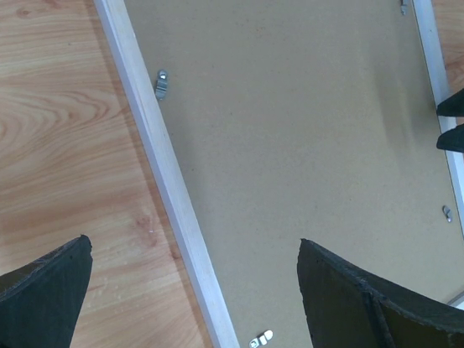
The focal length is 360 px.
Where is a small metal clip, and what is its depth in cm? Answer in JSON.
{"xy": [161, 84], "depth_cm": 28.2}
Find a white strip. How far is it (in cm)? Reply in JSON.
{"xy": [170, 194], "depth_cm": 27.6}
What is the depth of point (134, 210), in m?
0.278
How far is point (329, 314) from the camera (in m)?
0.114
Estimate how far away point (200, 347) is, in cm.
30.2
